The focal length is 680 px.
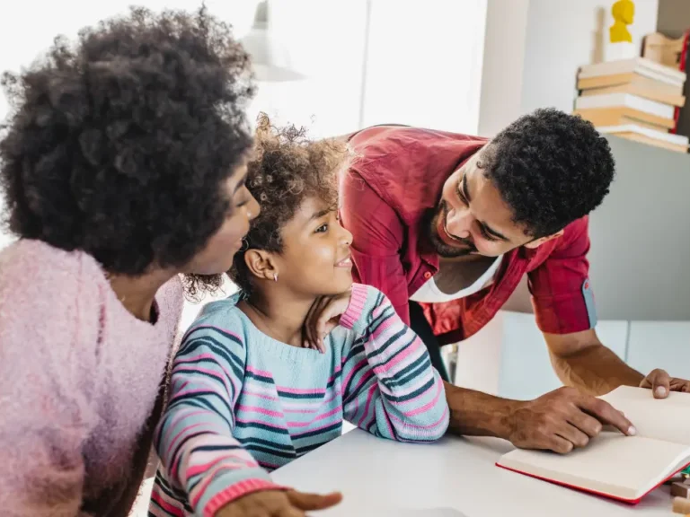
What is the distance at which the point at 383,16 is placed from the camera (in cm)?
234

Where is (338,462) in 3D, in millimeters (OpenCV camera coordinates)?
(-7, 222, 733)

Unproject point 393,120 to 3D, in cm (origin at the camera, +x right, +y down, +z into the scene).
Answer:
(17, -48, 237)

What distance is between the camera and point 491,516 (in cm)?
62

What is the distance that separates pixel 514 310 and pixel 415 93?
92 cm

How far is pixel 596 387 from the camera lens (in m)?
1.35

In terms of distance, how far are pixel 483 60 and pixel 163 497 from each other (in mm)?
1621

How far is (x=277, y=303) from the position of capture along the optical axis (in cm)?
88

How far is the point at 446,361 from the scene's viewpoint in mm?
2207

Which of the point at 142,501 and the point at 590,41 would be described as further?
the point at 590,41

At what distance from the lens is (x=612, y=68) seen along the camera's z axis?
2.06 metres

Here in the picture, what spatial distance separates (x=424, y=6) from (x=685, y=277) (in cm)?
131

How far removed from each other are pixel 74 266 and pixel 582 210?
33.1 inches

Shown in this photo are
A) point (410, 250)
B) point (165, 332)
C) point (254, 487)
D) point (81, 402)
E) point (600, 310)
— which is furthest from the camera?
point (600, 310)

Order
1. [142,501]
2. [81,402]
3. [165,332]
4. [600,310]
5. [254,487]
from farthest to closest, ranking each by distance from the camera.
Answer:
[600,310], [142,501], [165,332], [81,402], [254,487]

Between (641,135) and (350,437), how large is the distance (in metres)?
1.66

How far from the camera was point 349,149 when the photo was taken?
1.12m

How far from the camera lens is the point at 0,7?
60.1 inches

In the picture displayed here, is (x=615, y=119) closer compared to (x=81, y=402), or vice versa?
(x=81, y=402)

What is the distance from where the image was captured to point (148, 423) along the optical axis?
2.35 ft

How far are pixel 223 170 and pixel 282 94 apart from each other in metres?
1.48

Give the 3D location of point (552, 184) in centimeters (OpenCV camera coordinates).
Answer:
(33, -12, 108)
